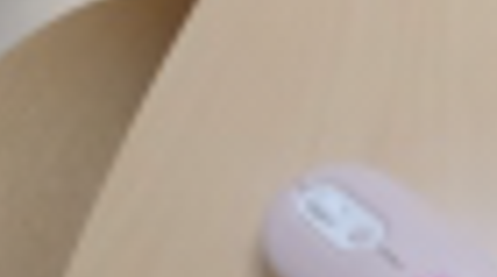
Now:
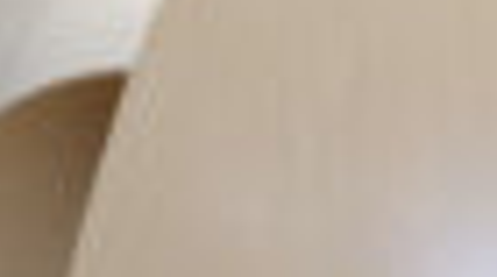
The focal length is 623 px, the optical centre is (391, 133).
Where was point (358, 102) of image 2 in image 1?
out of view
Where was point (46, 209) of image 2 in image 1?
[117, 100]
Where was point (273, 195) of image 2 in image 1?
[328, 50]
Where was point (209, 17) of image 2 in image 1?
out of view
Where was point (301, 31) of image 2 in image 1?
out of view
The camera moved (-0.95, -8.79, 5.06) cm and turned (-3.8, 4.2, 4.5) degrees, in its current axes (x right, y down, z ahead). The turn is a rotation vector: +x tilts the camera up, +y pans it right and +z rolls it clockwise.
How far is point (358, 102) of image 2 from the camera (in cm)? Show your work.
In image 1: out of view, so can't triangulate
Depth: about 29.5 cm
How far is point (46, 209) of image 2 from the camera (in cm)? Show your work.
In image 1: (117, 100)
Lens distortion: too large to triangulate
Depth: about 37.3 cm
